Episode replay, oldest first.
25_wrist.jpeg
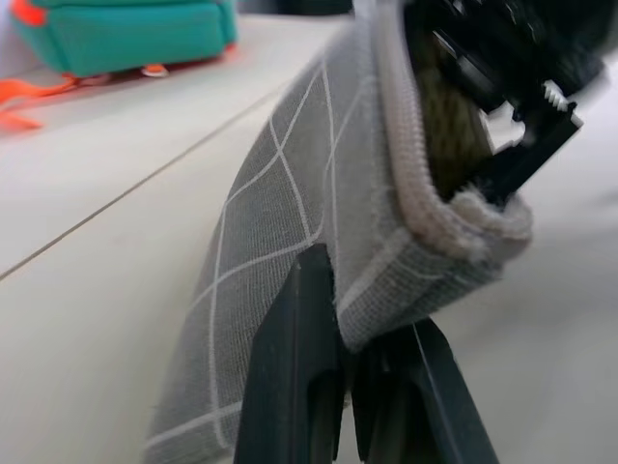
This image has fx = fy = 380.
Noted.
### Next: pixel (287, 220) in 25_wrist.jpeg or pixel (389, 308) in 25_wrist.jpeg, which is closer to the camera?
pixel (389, 308) in 25_wrist.jpeg

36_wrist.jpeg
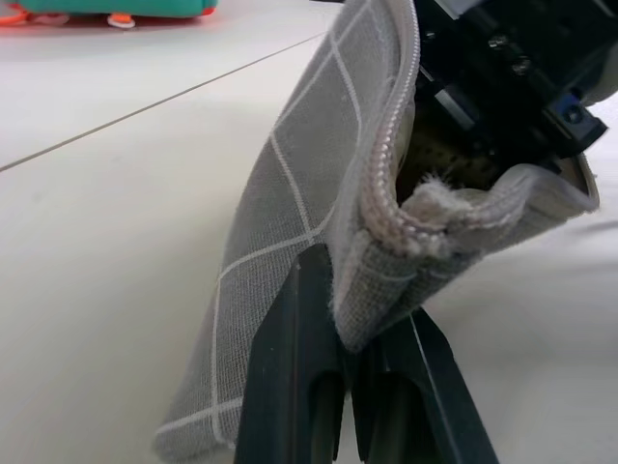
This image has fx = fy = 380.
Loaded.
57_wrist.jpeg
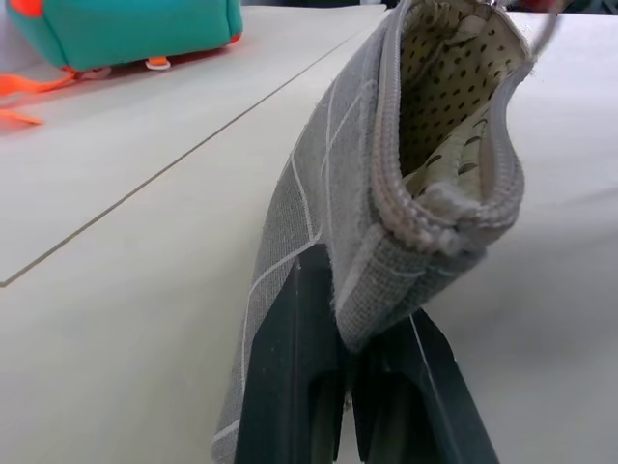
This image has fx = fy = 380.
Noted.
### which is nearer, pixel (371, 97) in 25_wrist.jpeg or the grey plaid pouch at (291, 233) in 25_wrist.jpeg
pixel (371, 97) in 25_wrist.jpeg

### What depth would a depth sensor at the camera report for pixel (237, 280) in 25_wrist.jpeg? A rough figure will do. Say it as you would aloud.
twelve centimetres

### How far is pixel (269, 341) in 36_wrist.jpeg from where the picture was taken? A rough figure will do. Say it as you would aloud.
six centimetres

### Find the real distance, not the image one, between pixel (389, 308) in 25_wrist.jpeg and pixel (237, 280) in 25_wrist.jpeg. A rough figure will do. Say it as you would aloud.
seven centimetres

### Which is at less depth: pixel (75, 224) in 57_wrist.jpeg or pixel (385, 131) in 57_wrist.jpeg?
pixel (385, 131) in 57_wrist.jpeg

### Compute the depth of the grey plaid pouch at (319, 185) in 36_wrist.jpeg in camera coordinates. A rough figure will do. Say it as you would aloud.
eleven centimetres

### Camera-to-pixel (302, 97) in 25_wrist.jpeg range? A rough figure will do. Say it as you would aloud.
thirteen centimetres

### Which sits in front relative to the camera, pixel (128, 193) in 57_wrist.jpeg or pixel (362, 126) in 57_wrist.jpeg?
pixel (362, 126) in 57_wrist.jpeg

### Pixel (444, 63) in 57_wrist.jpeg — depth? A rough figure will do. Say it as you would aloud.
thirteen centimetres

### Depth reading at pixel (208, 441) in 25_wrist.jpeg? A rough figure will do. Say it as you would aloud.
nine centimetres

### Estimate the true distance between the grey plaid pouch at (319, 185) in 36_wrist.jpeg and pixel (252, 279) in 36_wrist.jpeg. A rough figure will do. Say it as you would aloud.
three centimetres

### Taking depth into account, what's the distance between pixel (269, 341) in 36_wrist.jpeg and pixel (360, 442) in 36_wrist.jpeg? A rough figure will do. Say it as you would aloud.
three centimetres

